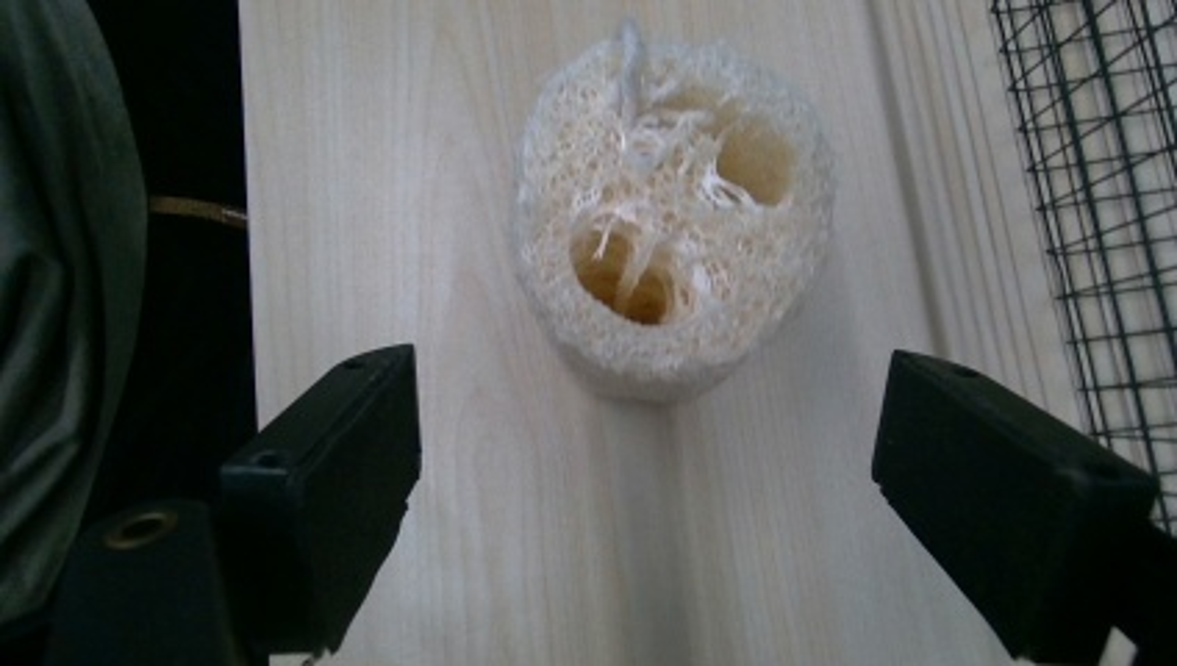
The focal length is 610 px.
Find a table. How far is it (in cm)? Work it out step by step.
Pixel: (417, 167)
Opposite edges: (256, 333), (1064, 333)
Apparent size = 1064 − 256 = 808 px
Real size ≈ 24.5 cm
Depth = focal length × real size ÷ apparent size = 610 × 24.5 ÷ 808 = 18.5 cm
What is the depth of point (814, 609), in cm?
17.0
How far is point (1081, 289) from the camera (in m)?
0.177
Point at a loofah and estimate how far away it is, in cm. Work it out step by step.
Pixel: (675, 231)
Opposite edges: (516, 182), (820, 258)
Apparent size = √((820 − 516)² + (258 − 182)²) = 313 px
Real size ≈ 5.7 cm
Depth = focal length × real size ÷ apparent size = 610 × 5.7 ÷ 313 = 11.1 cm
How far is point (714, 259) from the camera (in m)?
0.108
